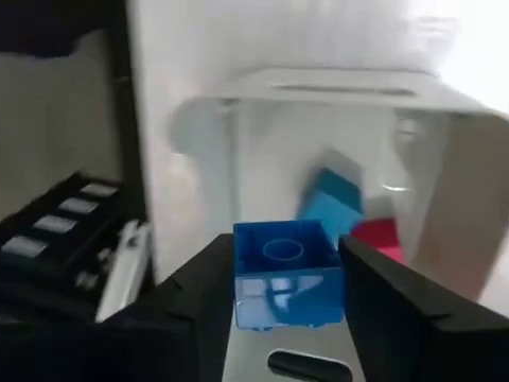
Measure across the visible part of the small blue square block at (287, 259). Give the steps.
Physical size ~ 3.2 cm
Edge pixels: (286, 222), (290, 325)
Size in the image = sqrt((290 - 286)**2 + (325 - 222)**2) = 103 px
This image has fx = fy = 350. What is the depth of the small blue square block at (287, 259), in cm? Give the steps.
Distance from the camera = focal length * physical size / size in the image = 350 * 3.2 / 103 = 10.9 cm
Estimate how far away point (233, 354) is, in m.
0.24
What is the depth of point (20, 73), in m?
1.19
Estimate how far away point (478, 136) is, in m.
0.15
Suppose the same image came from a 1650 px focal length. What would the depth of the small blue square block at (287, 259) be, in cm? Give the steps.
Distance from the camera = focal length * physical size / size in the image = 1650 * 3.2 / 103 = 51.3 cm
